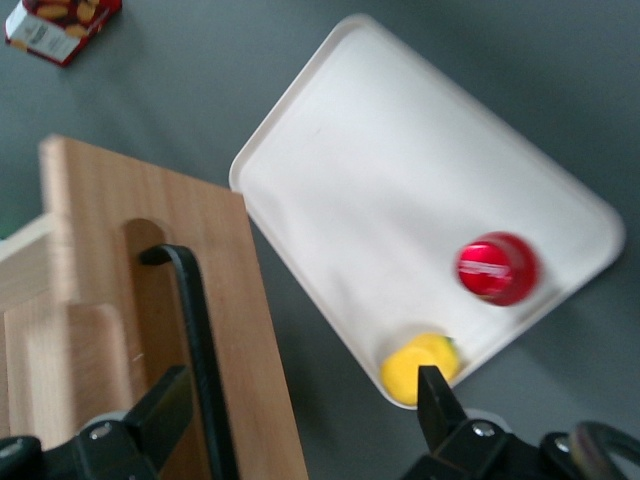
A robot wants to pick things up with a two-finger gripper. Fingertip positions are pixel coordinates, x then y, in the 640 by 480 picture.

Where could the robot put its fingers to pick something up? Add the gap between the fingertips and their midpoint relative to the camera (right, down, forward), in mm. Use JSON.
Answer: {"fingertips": [[498, 223], [503, 317]], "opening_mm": 83, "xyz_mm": [154, 26, 336]}

